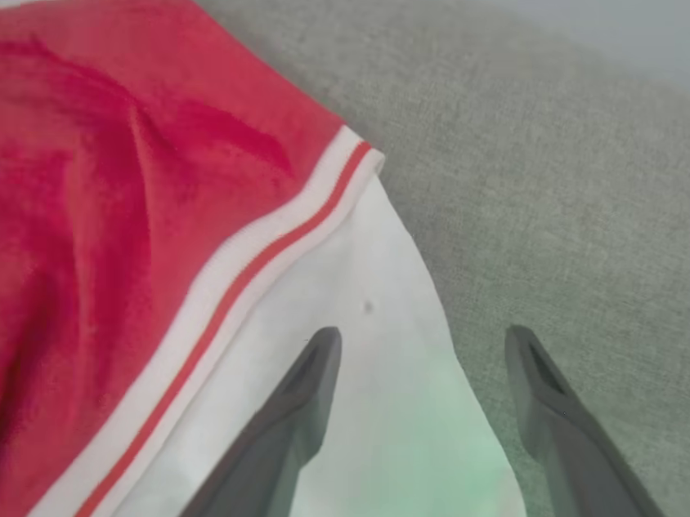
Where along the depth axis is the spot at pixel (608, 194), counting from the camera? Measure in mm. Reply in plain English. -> The image puts the spot at pixel (608, 194) at a depth of 151 mm.
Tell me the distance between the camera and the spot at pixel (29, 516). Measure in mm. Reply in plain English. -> The camera sees the spot at pixel (29, 516) at a depth of 116 mm.
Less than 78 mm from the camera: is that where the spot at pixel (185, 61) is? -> no
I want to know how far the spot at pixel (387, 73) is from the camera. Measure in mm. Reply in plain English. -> In camera coordinates, the spot at pixel (387, 73) has a depth of 166 mm.
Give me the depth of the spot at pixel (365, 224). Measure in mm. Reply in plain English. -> The spot at pixel (365, 224) lies at roughly 137 mm from the camera.
